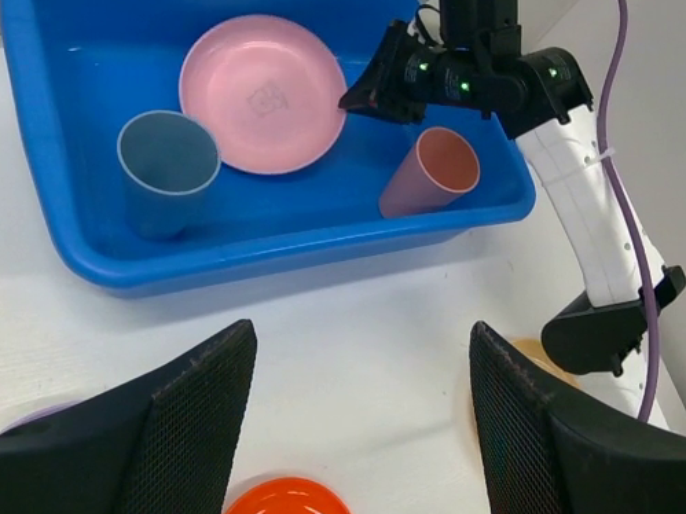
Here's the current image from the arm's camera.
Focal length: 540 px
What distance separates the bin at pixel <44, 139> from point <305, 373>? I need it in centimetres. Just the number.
33.1
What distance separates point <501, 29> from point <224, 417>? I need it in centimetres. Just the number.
47.0
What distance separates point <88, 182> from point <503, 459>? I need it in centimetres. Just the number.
57.5
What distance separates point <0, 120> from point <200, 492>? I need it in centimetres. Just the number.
60.5
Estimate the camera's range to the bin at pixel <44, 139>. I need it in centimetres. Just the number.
43.8
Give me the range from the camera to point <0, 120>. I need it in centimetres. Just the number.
58.2
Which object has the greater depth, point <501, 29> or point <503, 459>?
point <501, 29>
